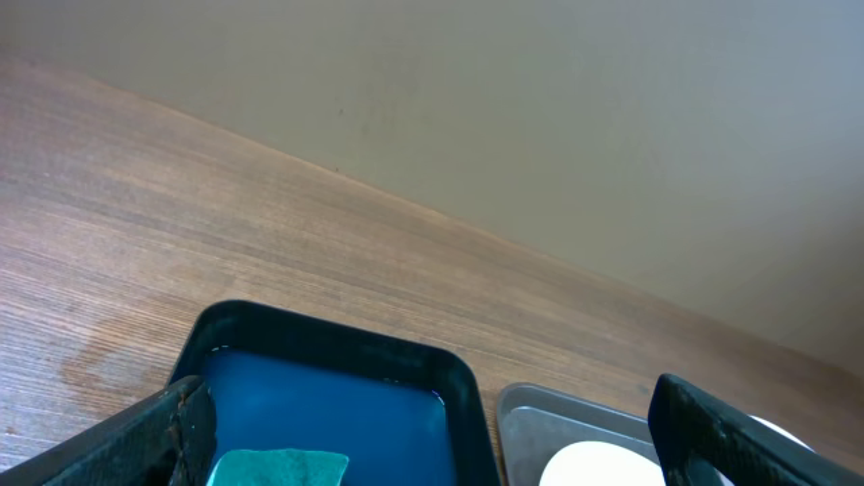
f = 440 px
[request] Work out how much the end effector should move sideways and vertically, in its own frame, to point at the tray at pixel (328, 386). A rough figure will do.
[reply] 3 in left, 6 in down
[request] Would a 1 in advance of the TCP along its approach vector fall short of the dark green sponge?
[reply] yes
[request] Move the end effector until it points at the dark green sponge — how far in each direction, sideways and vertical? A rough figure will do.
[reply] 2 in left, 5 in down
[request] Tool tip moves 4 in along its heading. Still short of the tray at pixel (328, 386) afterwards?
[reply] yes
